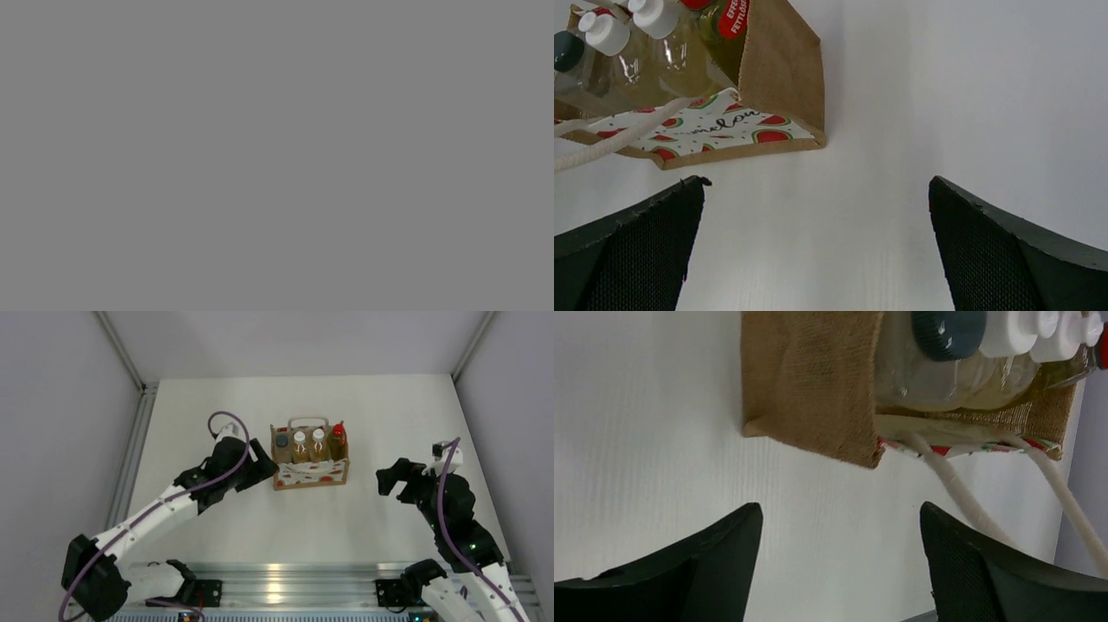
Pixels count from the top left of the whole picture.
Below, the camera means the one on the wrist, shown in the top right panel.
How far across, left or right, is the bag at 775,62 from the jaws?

Just about 1.5 in to the left.

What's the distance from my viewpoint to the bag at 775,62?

Close to 12.7 in.

